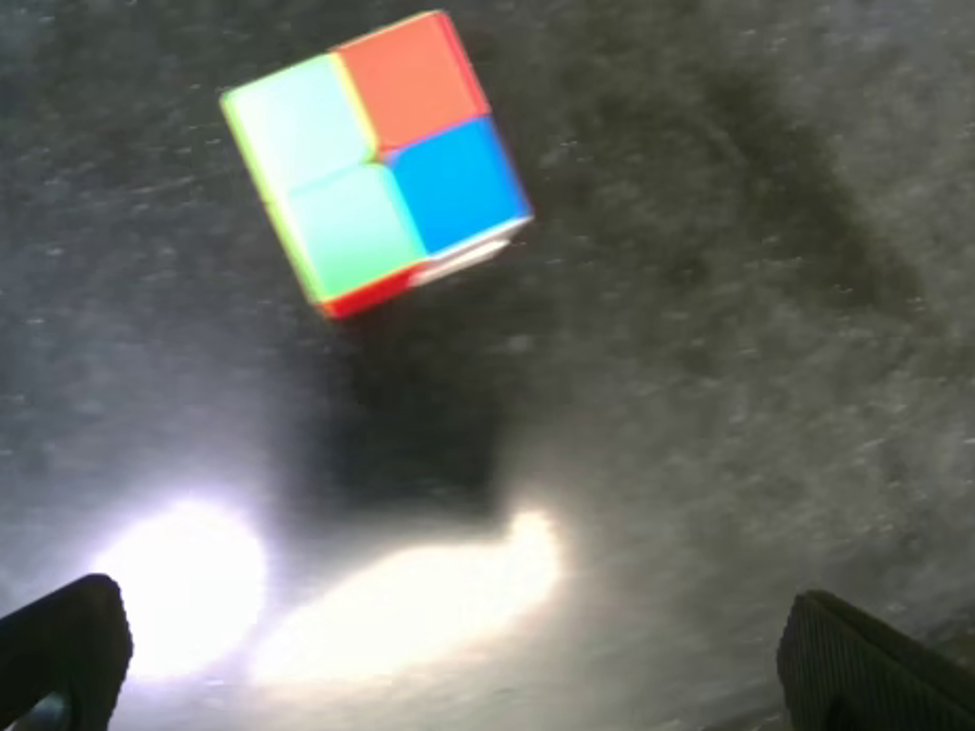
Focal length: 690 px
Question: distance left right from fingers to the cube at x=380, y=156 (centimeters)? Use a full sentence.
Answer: The left/right gap between the gripper fingers and the cube at x=380, y=156 measures 2.3 centimetres to the left.

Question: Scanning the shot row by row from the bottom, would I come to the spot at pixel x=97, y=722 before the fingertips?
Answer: Yes.

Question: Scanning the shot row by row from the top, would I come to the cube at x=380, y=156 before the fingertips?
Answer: Yes.

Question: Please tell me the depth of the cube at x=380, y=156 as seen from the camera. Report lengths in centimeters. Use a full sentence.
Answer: The photo places the cube at x=380, y=156 at a depth of 14.8 centimetres.

